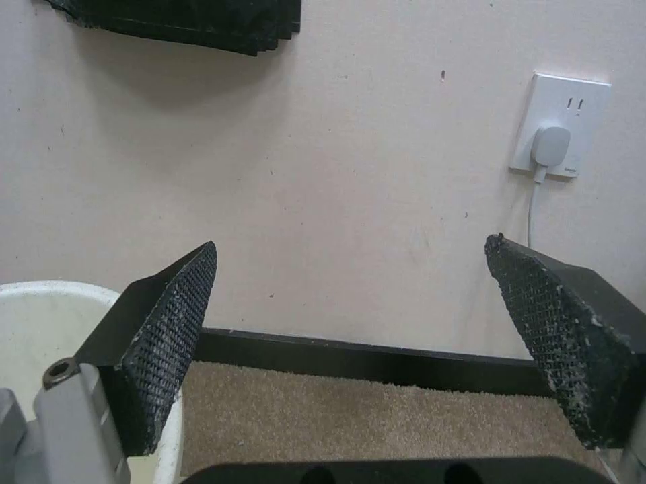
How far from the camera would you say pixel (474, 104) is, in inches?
15.8 inches

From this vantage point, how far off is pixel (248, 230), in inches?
18.8 inches

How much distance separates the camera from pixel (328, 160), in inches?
17.1 inches

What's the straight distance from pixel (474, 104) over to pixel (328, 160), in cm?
18.9 centimetres

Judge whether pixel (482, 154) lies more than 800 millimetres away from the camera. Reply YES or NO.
NO

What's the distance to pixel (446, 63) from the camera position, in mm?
385 millimetres

